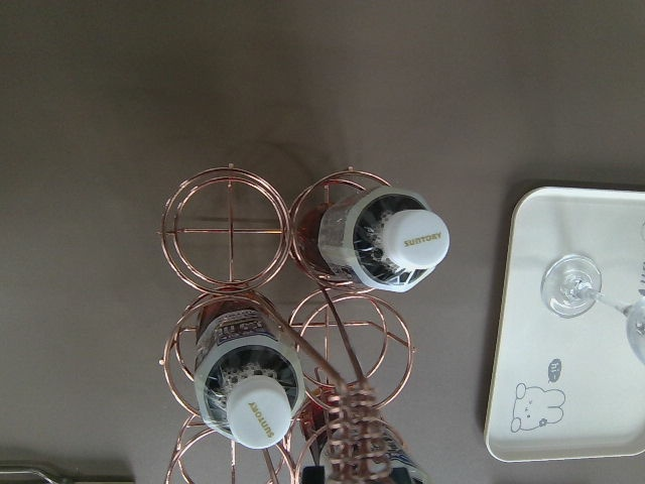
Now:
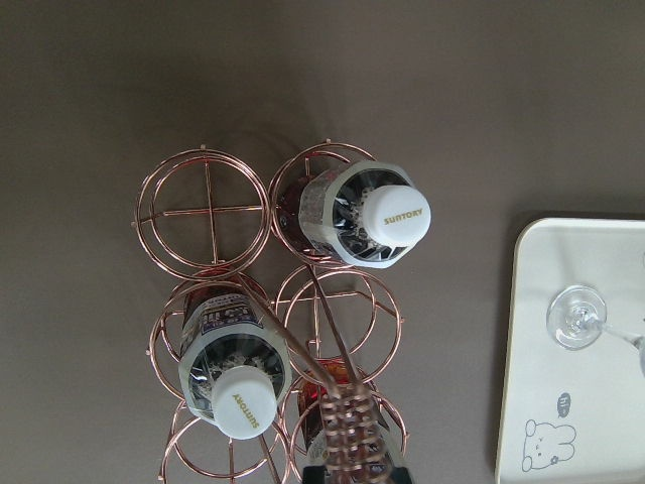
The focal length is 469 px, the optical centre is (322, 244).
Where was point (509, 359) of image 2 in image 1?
[502, 324]
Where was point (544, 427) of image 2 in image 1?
[534, 390]
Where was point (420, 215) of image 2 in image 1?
moved
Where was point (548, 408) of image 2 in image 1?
[539, 373]
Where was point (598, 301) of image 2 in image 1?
[593, 271]
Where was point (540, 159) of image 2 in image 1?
[541, 128]
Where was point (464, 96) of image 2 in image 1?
[466, 62]
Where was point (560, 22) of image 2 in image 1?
out of view
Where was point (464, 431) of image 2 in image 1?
[455, 391]
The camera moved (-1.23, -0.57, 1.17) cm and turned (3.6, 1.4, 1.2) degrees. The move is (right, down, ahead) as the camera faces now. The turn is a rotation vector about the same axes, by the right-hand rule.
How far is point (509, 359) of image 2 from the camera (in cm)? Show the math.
Same point in image 1: (502, 324)
Lens distortion: small
Without the rotation = (502, 324) rotated by (-3.6, -1.4, -1.2) degrees = (493, 350)
Parallax in x = 493 - 509 = -16 px
Pixels from centre = 493 - 322 = 171 px
Depth = (focal length · move right - pixels from centre · move ahead) / parallax = (469 · (-1.23) - 171 · 1.17) / (-16) = (-576.87 - 200.07) / (-16) = -776.94 / (-16) = 48.6 cm
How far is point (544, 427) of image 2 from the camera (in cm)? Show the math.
Same point in image 1: (534, 390)
Lens distortion: small
Without the rotation = (534, 390) rotated by (-3.6, -1.4, -1.2) degrees = (528, 417)
Parallax in x = 528 - 544 = -16 px
Pixels from centre = 528 - 322 = 206 px
Depth = (focal length · move right - pixels from centre · move ahead) / parallax = (469 · (-1.23) - 206 · 1.17) / (-16) = (-576.87 - 241.02) / (-16) = -817.89 / (-16) = 51.1 cm
